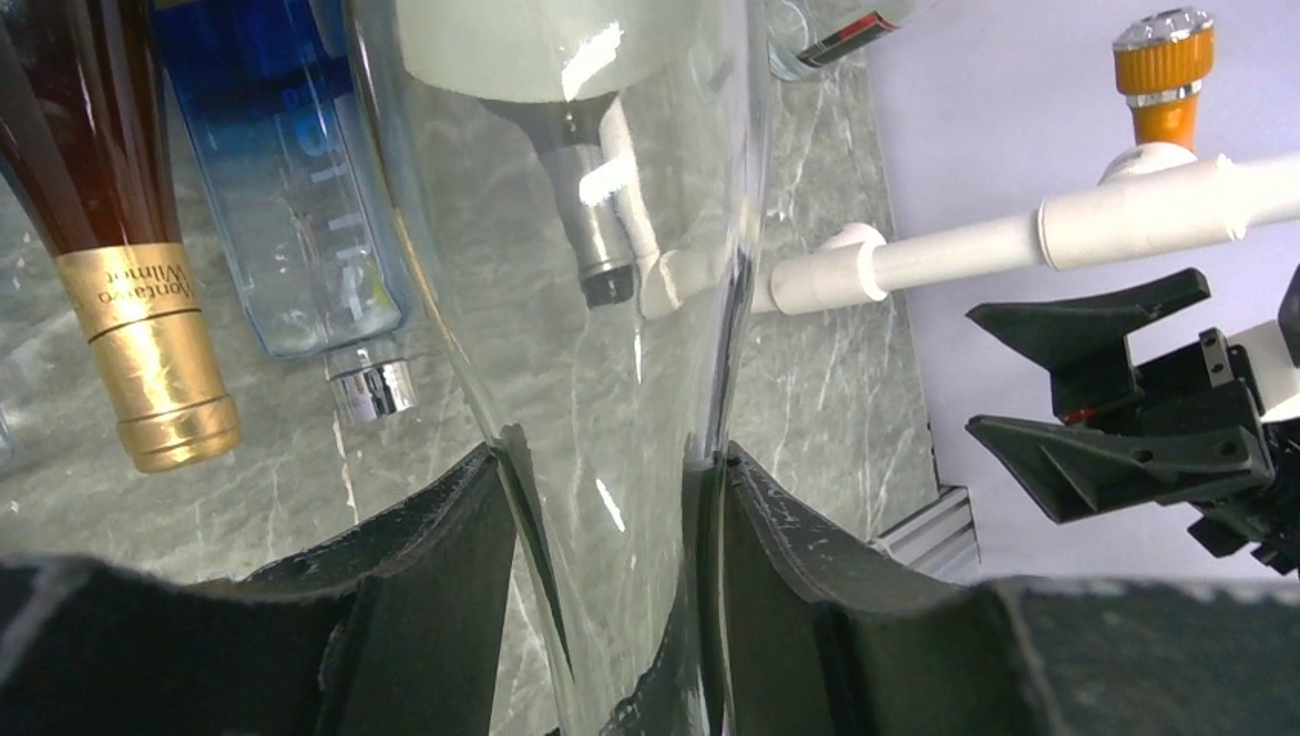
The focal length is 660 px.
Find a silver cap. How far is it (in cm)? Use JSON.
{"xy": [371, 390], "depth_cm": 27.7}
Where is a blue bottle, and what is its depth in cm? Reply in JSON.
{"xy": [255, 52], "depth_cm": 29.7}
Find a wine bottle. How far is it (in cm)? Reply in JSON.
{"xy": [83, 141], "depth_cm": 17.1}
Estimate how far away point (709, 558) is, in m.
0.124
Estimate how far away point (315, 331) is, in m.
0.270
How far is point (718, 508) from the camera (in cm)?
12.6
